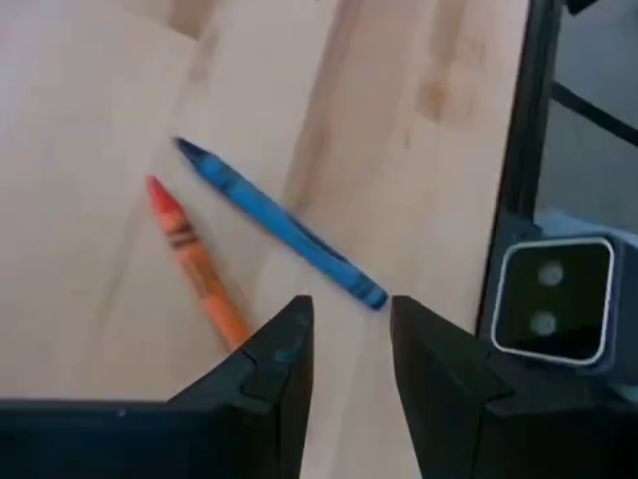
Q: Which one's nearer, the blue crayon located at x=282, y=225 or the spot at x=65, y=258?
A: The spot at x=65, y=258, it seems.
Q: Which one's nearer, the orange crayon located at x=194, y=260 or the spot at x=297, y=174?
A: The orange crayon located at x=194, y=260, it seems.
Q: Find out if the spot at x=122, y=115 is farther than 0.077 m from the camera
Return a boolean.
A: true
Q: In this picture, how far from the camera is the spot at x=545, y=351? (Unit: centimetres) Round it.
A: 15 cm.
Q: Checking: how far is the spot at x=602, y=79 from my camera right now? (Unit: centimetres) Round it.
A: Looks like 152 cm.
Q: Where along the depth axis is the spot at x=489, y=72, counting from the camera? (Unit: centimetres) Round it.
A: Depth: 20 cm.
